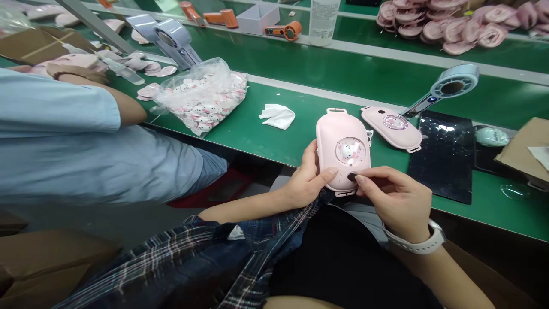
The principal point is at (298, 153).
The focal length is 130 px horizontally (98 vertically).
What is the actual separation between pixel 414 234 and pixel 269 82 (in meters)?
0.579

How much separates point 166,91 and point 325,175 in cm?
54.6

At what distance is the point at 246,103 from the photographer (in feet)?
1.344

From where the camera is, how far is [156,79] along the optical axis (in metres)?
0.457

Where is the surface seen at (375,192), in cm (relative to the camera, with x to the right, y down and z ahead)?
(10.2, 6.9, 17.6)

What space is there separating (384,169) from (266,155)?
0.248m

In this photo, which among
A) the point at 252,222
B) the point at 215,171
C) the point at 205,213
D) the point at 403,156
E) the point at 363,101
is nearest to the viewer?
the point at 252,222

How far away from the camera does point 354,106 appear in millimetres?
395

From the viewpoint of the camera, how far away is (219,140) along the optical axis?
0.356 m

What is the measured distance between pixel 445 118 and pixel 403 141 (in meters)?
0.189

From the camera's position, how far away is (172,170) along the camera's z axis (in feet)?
1.317

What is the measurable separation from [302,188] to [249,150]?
8.57 inches

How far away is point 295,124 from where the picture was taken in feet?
1.204

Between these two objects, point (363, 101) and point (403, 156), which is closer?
point (403, 156)

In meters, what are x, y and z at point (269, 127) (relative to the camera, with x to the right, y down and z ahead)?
(-0.079, -0.092, 0.367)

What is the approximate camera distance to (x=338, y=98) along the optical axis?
0.410 metres

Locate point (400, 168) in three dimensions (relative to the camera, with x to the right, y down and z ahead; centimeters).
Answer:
(24.4, 4.8, 31.7)

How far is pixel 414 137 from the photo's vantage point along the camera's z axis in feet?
1.077

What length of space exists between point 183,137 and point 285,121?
43.4 centimetres

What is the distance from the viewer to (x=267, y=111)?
1.232 ft

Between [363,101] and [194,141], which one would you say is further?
[194,141]

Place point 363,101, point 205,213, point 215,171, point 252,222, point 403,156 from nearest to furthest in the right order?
1. point 252,222
2. point 205,213
3. point 403,156
4. point 363,101
5. point 215,171
